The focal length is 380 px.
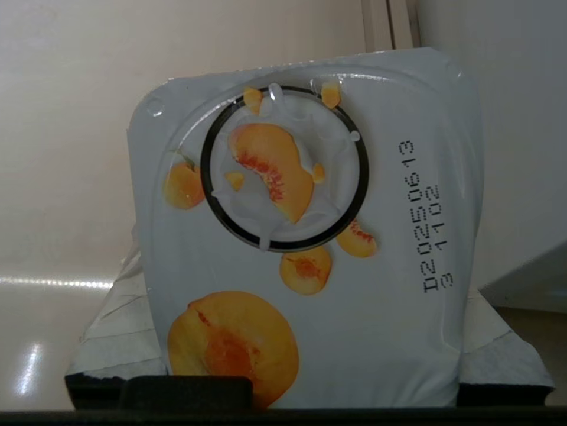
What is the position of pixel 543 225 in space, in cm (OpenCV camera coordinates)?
(10.7, 0.5, 16.8)

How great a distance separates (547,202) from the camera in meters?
0.167

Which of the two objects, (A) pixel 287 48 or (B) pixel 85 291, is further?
(A) pixel 287 48

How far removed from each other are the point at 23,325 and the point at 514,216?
1.002ft

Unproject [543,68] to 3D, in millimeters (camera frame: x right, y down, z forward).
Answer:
(112, -62, 176)

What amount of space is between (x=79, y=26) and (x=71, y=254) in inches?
10.62

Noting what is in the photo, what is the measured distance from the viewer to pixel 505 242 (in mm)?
196

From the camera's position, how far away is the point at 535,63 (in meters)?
0.183

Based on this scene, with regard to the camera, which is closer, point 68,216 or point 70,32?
point 68,216

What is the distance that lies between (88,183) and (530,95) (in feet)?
0.987

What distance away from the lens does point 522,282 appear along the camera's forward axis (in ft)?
0.665

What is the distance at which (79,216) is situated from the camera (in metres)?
0.292

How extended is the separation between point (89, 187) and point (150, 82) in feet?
0.401

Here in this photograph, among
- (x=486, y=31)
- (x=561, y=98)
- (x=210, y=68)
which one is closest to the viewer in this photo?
(x=561, y=98)

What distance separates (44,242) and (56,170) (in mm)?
67

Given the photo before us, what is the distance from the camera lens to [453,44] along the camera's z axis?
0.918 feet

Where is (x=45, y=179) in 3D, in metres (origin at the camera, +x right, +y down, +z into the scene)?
(-0.201, -0.028, 0.309)

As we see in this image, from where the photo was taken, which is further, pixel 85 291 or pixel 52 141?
pixel 52 141

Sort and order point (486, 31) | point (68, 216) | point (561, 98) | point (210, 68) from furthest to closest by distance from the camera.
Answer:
point (210, 68) → point (68, 216) → point (486, 31) → point (561, 98)

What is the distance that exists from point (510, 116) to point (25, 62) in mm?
429

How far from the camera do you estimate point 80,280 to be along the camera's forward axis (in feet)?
0.881

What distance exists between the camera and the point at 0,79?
363 millimetres

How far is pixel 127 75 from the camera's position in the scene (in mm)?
365
